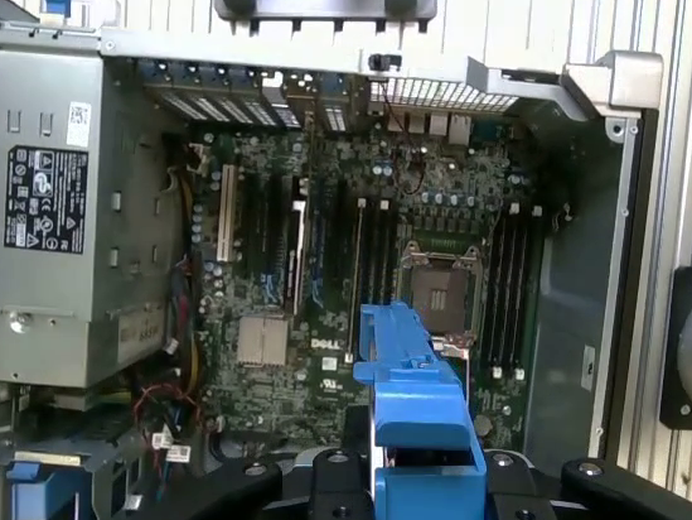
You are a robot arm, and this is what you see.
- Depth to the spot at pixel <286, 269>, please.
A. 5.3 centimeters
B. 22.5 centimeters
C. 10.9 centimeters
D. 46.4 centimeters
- D
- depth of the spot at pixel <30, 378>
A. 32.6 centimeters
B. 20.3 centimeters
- A
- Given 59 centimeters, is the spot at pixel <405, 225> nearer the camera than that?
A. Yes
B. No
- A
